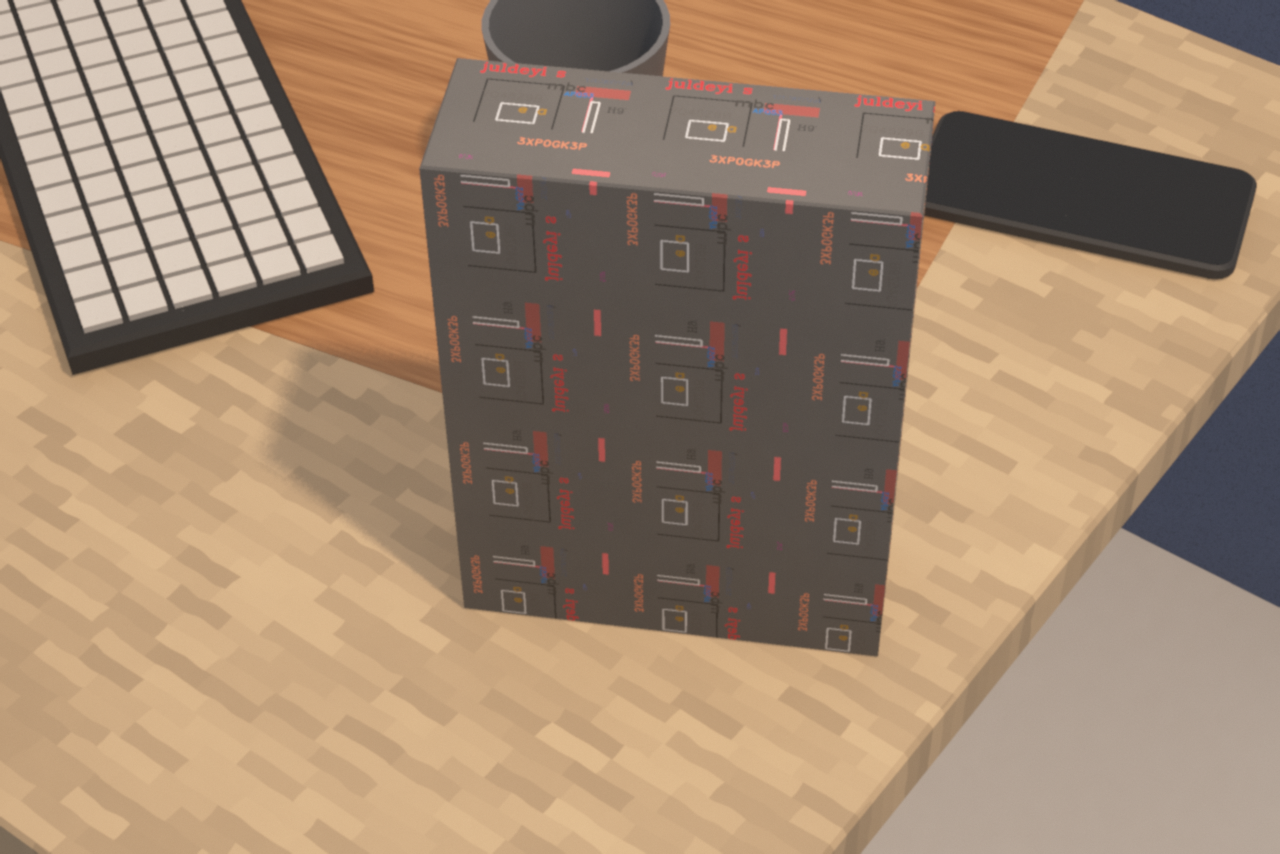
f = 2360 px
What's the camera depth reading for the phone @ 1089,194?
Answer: 40.7 inches
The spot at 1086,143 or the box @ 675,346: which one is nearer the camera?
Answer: the box @ 675,346
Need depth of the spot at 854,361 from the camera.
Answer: 30.0 inches
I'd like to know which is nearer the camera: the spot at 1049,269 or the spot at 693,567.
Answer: the spot at 693,567
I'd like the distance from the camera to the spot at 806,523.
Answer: 32.3 inches
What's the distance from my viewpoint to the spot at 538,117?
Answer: 29.4 inches
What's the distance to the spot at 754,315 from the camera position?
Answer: 29.7 inches
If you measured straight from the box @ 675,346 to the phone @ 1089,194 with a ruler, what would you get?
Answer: 13.0 inches
